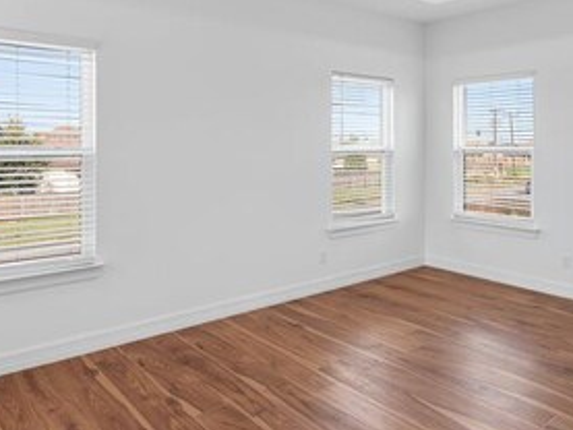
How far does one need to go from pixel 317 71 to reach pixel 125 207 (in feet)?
6.76

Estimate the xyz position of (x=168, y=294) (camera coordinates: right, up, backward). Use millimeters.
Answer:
(-830, -553, -4127)

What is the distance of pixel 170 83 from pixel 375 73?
2163 millimetres

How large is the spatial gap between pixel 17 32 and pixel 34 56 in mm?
177

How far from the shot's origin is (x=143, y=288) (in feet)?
13.1

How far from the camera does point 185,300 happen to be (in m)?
4.22

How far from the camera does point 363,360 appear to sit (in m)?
3.51

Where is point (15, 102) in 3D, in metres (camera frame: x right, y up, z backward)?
(-1.62, 0.70, -3.40)

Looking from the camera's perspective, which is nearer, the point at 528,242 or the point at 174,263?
the point at 174,263

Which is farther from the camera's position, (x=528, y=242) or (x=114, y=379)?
(x=528, y=242)

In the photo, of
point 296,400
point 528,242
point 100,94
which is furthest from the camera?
point 528,242

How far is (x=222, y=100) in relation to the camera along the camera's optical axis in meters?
4.22

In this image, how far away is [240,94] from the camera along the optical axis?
4.31 metres

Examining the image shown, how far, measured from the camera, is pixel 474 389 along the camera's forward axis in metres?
3.05

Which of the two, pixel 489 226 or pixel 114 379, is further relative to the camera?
pixel 489 226

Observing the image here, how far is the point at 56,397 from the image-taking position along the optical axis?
10.4ft

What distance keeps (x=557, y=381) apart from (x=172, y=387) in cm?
218

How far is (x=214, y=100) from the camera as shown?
4176 mm

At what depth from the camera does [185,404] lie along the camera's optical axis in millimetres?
3048

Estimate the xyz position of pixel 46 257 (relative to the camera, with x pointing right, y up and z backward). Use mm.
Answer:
(-1483, -241, -3616)

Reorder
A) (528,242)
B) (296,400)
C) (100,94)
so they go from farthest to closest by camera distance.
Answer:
1. (528,242)
2. (100,94)
3. (296,400)

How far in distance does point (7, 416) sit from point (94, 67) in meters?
2.08

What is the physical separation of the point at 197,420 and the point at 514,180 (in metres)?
3.60
